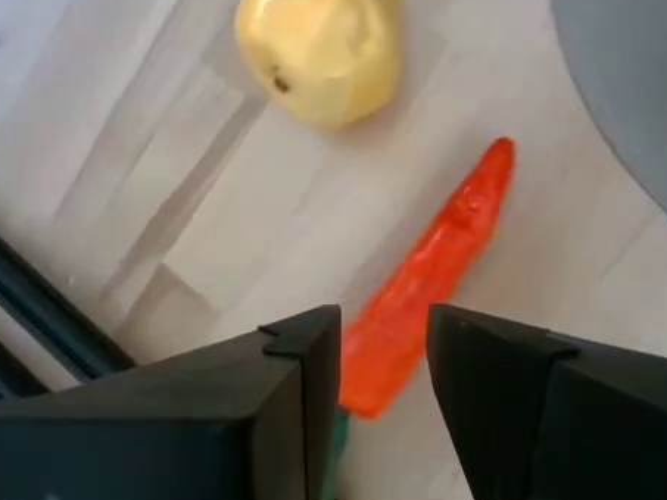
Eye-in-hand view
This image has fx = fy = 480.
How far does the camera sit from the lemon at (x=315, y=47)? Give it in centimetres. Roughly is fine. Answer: I'd estimate 20 centimetres.
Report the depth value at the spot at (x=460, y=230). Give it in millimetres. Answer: Maybe 225 millimetres.
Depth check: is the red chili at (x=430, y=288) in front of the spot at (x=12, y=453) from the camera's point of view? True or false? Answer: False.
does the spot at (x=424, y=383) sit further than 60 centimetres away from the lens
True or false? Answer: False.
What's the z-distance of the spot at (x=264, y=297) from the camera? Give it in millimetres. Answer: Roughly 266 millimetres from the viewpoint.
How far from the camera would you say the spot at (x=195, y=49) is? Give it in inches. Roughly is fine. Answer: 11 inches, roughly.
